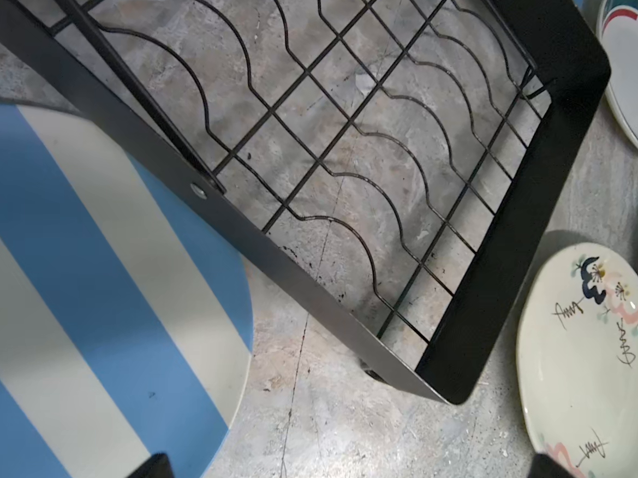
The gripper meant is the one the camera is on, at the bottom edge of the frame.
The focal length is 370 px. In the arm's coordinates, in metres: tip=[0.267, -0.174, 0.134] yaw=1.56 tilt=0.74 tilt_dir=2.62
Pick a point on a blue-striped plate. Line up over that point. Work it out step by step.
Blue-striped plate: at (42, 302)
Going straight down, the gripper lands at: (254, 393)
Error right in the image ≈ -0.100 m
Error up in the image ≈ 0.046 m
Image right, in the arm's axes = (cos(yaw), sin(yaw)) = (cos(1.56), sin(1.56)) = (0.011, 1.000)
Image up, in the arm's axes = (-sin(yaw), cos(yaw)) = (-1.000, 0.011)
Move = error right * image right + error up * image up = -0.100 * (0.011, 1.000) + 0.046 * (-1.000, 0.011) = (-0.047, -0.099) m
Goal = tip + move = (0.267, -0.174) + (-0.047, -0.099) = (0.220, -0.273) m
Distance to move = sqrt((-0.047)^2 + (-0.099)^2) = 0.110 m
Lined up before the move (within 0.02 m)? 0.110 >= 0.02, so no
